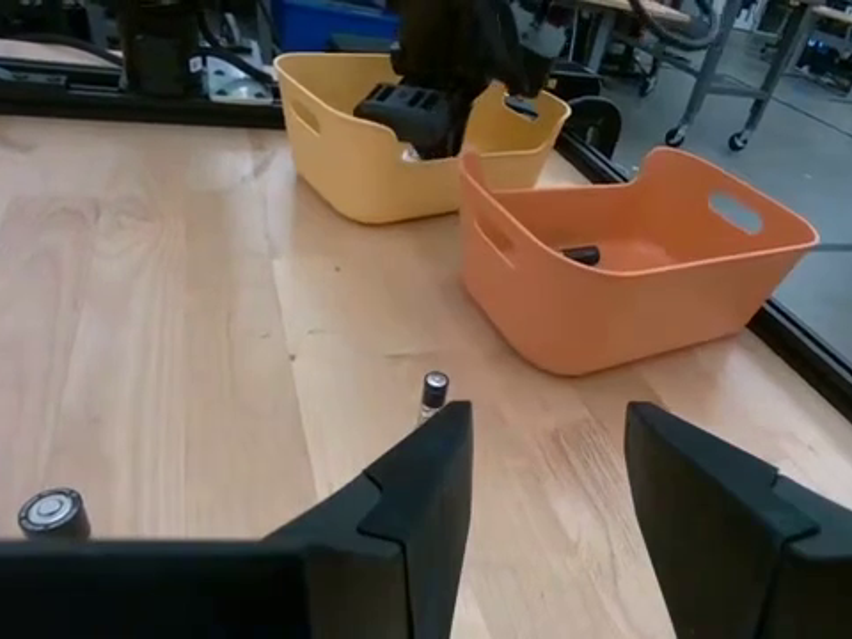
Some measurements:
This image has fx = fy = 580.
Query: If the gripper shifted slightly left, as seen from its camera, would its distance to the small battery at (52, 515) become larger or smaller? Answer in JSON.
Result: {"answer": "smaller"}
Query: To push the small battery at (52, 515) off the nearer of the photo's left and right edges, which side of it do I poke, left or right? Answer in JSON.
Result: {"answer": "right"}
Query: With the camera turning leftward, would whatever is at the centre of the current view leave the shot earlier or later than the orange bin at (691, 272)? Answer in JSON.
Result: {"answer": "later"}
